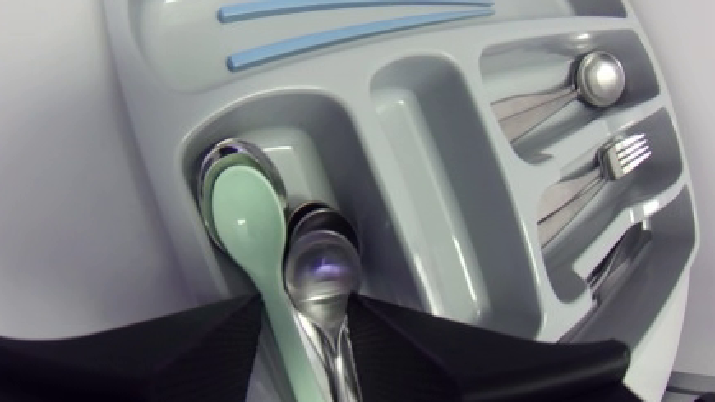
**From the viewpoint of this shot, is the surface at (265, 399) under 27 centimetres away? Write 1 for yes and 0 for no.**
1

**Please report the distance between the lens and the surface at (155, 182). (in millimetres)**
101 millimetres

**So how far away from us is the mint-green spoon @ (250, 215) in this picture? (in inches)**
4.7 inches

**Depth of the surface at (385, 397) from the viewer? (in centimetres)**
7.4 centimetres

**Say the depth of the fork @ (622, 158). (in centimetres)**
24.5 centimetres

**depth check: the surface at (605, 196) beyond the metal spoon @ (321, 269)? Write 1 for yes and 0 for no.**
1

